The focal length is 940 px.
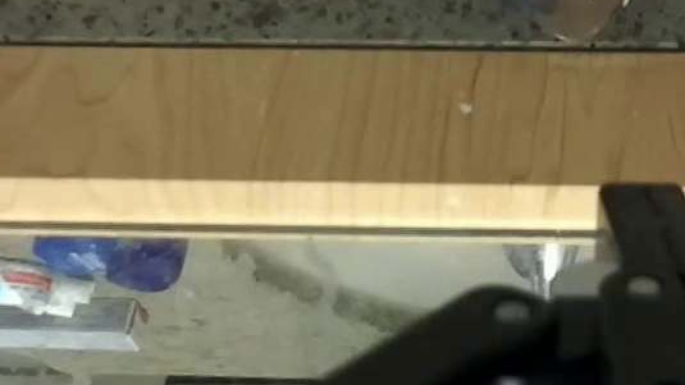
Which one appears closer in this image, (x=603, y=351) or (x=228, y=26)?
(x=603, y=351)

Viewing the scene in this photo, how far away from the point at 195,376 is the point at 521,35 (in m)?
0.612

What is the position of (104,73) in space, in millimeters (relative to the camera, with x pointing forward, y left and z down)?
(341, 82, -42)

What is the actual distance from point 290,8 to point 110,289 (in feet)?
1.244

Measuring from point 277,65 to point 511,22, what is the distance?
85 mm

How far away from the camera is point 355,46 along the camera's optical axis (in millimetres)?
336

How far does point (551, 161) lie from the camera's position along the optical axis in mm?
300

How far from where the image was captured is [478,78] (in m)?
0.320

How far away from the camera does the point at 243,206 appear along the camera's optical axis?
31.1 cm

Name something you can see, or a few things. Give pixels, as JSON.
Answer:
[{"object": "wood-framed mirror", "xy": [359, 321]}]

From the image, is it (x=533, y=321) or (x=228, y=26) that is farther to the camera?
(x=228, y=26)

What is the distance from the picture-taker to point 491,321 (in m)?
0.116

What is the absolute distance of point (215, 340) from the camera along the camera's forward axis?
2.506 ft

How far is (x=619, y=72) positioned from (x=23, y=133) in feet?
0.664

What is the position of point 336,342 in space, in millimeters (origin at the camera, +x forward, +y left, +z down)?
(741, 3, 115)

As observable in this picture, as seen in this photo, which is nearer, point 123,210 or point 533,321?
point 533,321

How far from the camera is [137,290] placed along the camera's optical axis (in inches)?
26.30

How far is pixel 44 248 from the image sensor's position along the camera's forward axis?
62.0 centimetres
